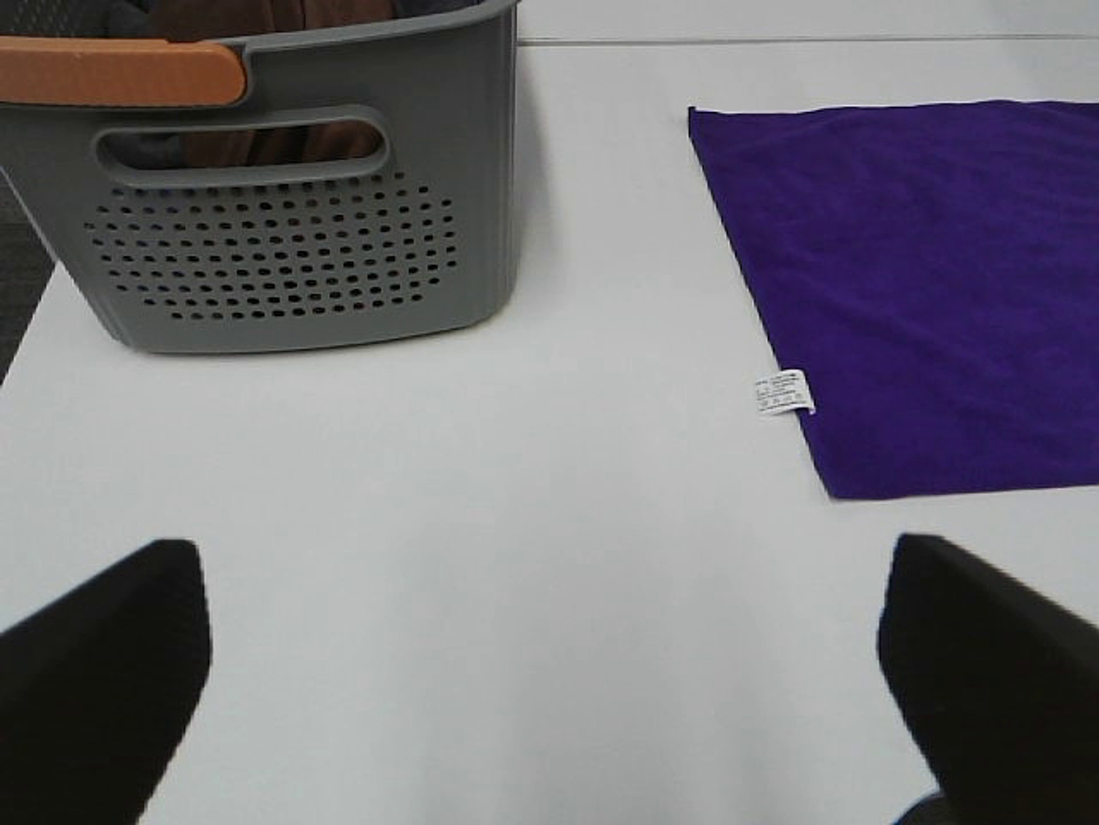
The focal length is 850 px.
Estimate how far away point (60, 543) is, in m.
0.395
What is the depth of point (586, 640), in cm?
36.9
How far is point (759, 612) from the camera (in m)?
0.379
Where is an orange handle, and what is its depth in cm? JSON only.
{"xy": [121, 73], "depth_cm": 31.4}
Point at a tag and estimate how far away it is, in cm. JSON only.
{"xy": [785, 392], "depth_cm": 45.5}
